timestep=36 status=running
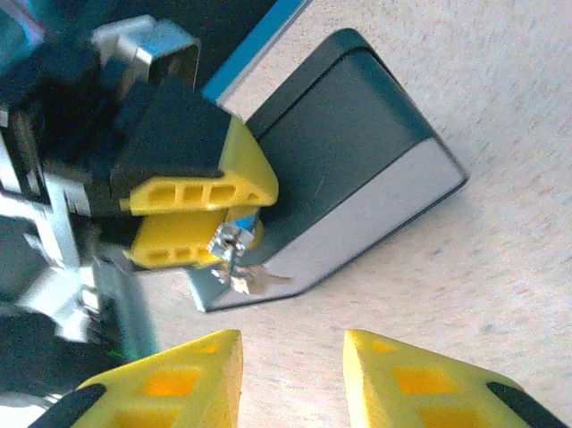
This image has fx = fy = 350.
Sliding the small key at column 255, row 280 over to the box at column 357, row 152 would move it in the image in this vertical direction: up.
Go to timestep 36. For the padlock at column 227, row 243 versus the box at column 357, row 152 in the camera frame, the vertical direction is down.
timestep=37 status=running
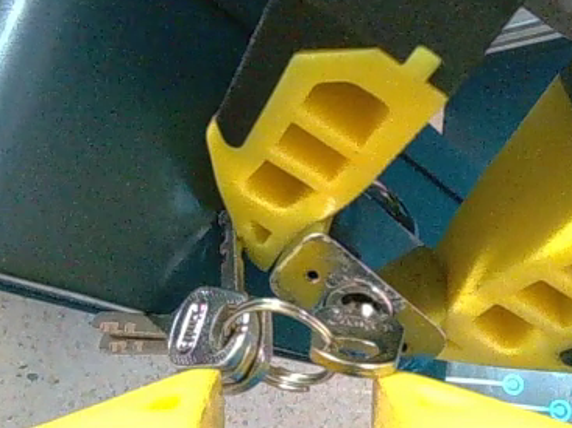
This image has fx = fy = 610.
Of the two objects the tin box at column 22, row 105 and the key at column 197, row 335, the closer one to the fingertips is the key.
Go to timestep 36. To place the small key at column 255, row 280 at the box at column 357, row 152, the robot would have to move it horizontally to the right in the image.
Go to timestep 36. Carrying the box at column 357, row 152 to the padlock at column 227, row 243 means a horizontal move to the left in the frame.
